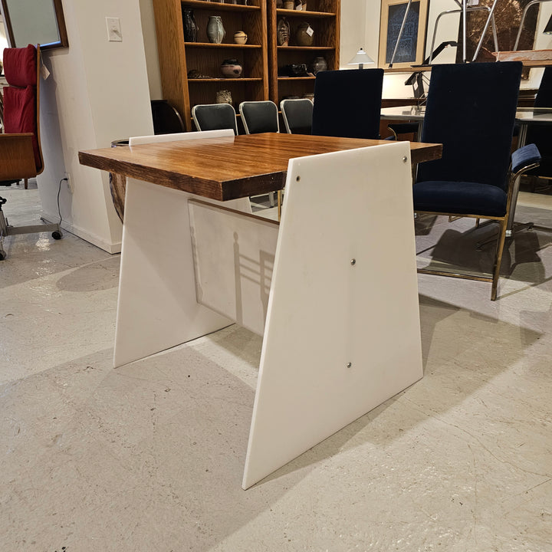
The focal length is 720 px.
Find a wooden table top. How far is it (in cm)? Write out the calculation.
Location: (226, 160)
Opposite edges: (82, 163), (441, 151)
Apparent size = sqrt((441 - 82)**2 + (163 - 151)**2) = 359 px
True size ~ 94.0 cm
Depth = focal length * true size / apparent size = 720 * 94.0 / 359 = 188.5 cm
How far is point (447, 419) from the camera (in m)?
1.999
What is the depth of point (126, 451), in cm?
193.0
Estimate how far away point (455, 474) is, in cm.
184.9
